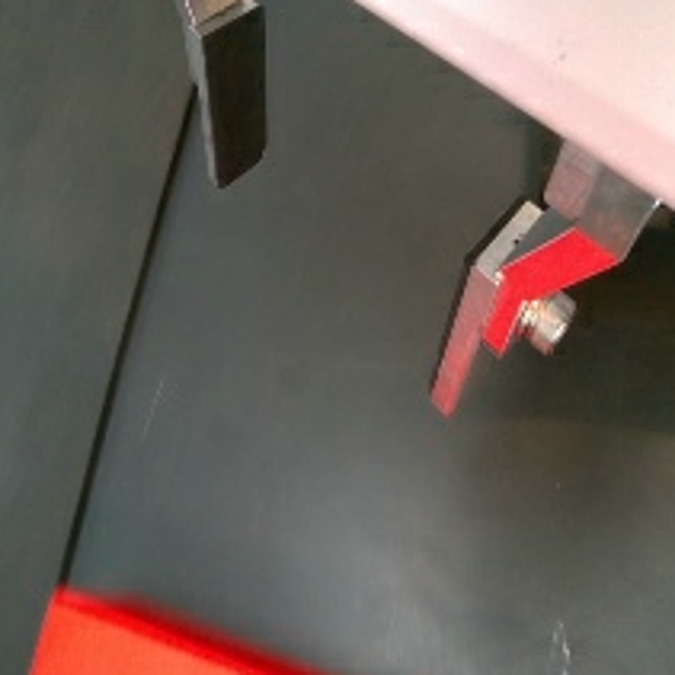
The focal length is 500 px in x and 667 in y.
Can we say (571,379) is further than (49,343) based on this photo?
No

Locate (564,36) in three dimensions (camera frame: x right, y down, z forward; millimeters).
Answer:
(30, -30, 69)

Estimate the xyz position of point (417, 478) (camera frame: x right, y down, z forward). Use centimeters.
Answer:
(3.5, 4.6, 22.1)

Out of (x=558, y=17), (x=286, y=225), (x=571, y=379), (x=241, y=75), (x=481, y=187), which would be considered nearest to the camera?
(x=558, y=17)

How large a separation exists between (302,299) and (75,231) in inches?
5.16

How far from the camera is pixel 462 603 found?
202mm

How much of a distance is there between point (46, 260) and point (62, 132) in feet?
0.186

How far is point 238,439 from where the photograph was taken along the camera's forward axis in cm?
24.8

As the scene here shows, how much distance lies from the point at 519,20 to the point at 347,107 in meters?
0.231

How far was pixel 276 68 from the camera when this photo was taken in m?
0.316

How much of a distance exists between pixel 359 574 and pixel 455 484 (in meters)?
0.050

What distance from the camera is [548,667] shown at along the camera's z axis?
189mm

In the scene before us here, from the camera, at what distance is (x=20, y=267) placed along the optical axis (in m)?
0.252

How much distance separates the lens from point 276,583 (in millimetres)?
223

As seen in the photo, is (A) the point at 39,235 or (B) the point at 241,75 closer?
(B) the point at 241,75

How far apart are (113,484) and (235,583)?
0.084 meters

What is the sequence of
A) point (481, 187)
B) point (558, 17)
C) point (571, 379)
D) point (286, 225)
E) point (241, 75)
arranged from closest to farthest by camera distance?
point (558, 17) < point (241, 75) < point (571, 379) < point (481, 187) < point (286, 225)

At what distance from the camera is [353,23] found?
309mm

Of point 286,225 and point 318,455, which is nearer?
point 318,455

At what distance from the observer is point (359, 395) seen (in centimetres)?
23.9

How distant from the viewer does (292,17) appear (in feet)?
1.069

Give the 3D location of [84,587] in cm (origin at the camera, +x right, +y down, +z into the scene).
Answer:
(-13.0, 9.7, 24.5)

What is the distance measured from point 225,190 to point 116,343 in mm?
93
